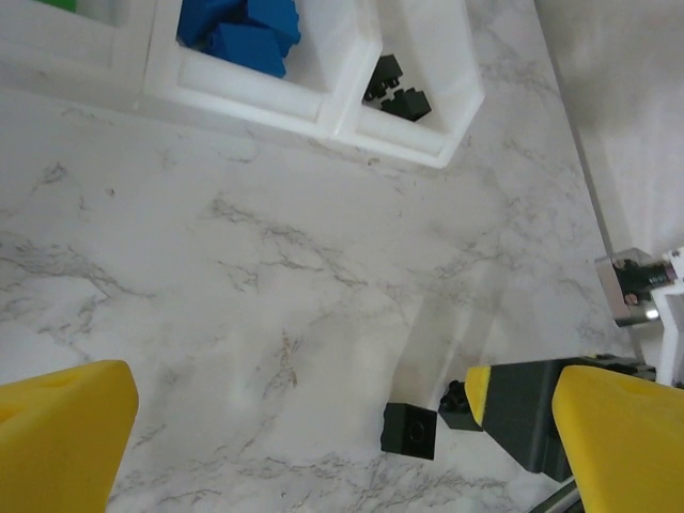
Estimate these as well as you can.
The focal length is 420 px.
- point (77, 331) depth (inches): 7.9
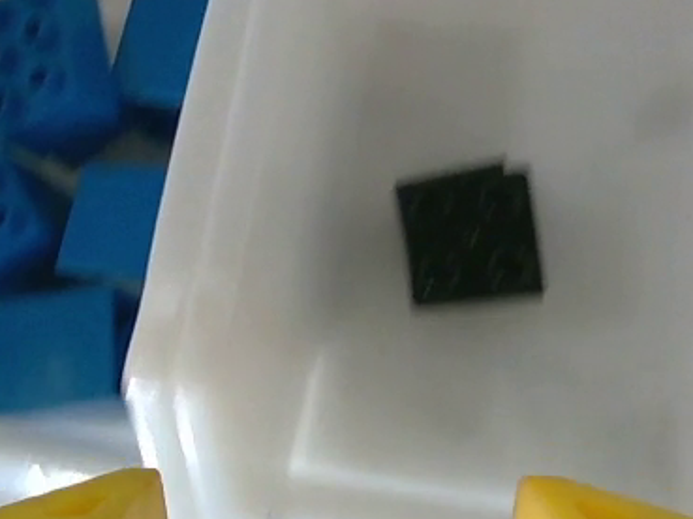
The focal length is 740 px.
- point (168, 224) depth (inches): 6.0
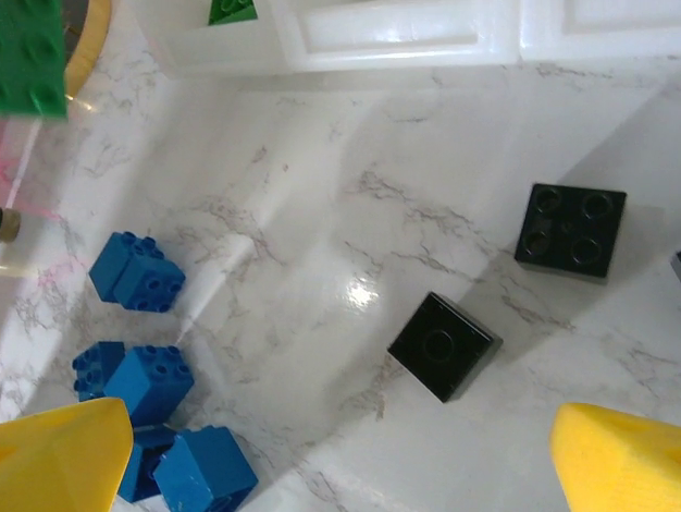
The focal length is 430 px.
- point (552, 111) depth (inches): 7.3
